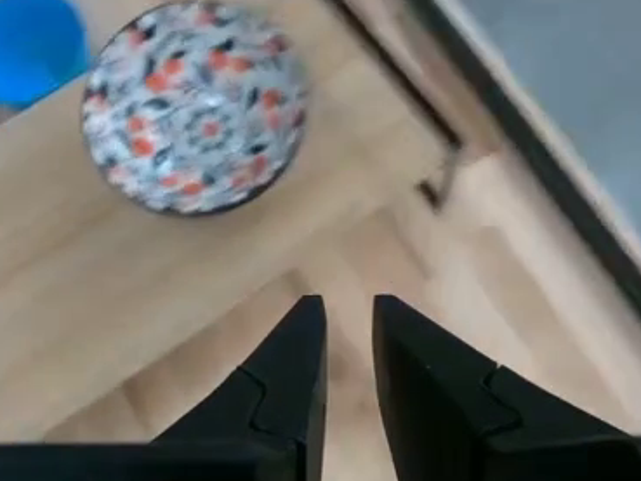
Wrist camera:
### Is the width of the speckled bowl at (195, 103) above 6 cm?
Yes

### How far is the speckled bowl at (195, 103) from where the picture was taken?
The z-distance from the camera to the speckled bowl at (195, 103) is 343 mm.

